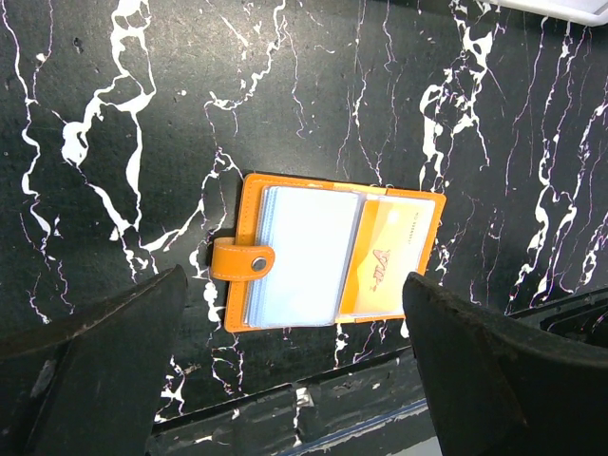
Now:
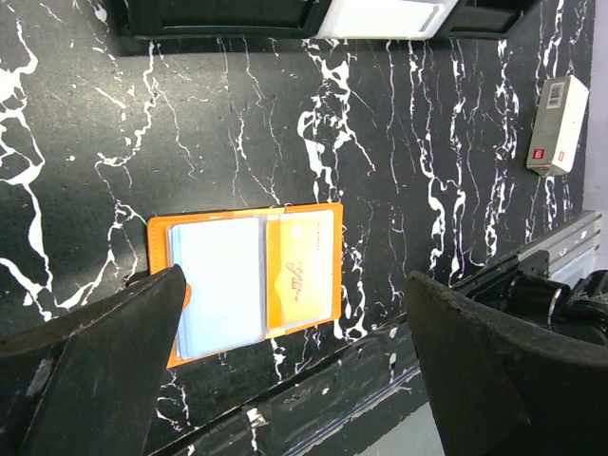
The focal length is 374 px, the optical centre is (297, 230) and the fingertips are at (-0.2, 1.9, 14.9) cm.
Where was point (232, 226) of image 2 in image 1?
[329, 198]
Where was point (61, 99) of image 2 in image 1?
[185, 24]
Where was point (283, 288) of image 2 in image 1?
[364, 275]
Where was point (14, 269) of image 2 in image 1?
[107, 201]
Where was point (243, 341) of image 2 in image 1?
[311, 321]
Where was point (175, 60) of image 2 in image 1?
out of view
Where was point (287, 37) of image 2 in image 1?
out of view
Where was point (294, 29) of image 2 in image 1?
out of view
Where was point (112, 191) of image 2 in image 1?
[216, 136]
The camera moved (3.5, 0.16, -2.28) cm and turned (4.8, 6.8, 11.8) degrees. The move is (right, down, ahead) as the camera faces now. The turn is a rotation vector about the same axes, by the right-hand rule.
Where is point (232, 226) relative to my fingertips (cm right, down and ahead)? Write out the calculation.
Match in image 1: (329, 198)
Lens distortion: small
Corrected for the turn = (329, 198) rotated by (-4.8, -6.8, -11.8) degrees = (281, 228)
Shift in x = 281 − 232 = 49 px
Pixels from centre = 281 − 297 = -16 px
Depth = (focal length × move right − pixels from centre × move ahead) ÷ shift = (374 × 3.5 − (-16) × (-2.28)) ÷ 49 = (1309 − 36.48) ÷ 49 = 1272.52 ÷ 49 = 26.0 cm
Right of the camera = (x − centre x) × depth ÷ focal length = (232 − 297) × 26.0 ÷ 374 = -4.5 cm
Down from the camera = (y − centre y) × depth ÷ focal length = (226 − 230) × 26.0 ÷ 374 = -0.3 cm
From the fingertips = (right, down, depth) − fingertips = (-4.5, -0.3, 26.0) − (-0.2, 1.9, 14.9) = (-4.3, -2.2, 11.1) cm
If I closed now, would that point be between the fingertips? no
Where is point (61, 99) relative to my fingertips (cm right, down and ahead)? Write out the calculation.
Match in image 1: (185, 24)
Lens distortion: small
Corrected for the turn = (185, 24) rotated by (-4.8, -6.8, -11.8) degrees = (103, 86)
Shift in x = 103 − 61 = 42 px
Pixels from centre = 103 − 297 = -194 px
Depth = (focal length × move right − pixels from centre × move ahead) ÷ shift = (374 × 3.5 − (-194) × (-2.28)) ÷ 42 = (1309 − 442.32) ÷ 42 = 866.68 ÷ 42 = 20.6 cm
Right of the camera ≈ -13.2 cm
Down from the camera ≈ -7.4 cm
From the fingertips = (right, down, depth) − fingertips = (-13.2, -7.4, 20.6) − (-0.2, 1.9, 14.9) = (-13.0, -9.3, 5.7) cm
If I closed now, would that point be between the fingertips? no
